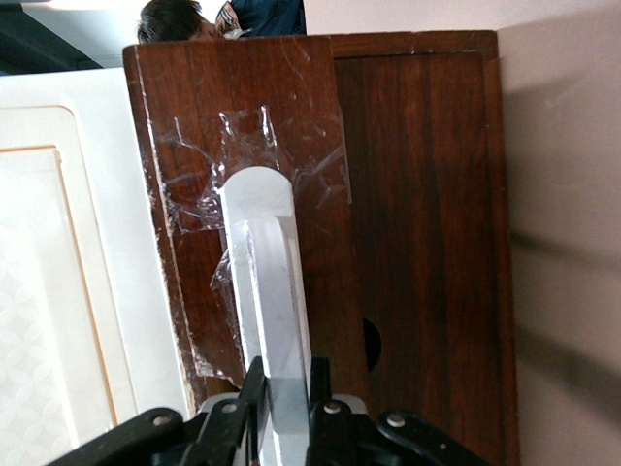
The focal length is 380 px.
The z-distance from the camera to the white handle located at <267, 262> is fourteen centimetres.
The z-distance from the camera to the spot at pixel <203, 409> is twelve centimetres.
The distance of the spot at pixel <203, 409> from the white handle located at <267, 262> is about five centimetres.
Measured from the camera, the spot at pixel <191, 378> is twenty-one centimetres away.
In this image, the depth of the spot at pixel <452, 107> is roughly twenty-two centimetres.
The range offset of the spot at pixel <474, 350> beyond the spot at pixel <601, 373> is five centimetres.
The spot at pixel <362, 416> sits twelve centimetres from the camera.
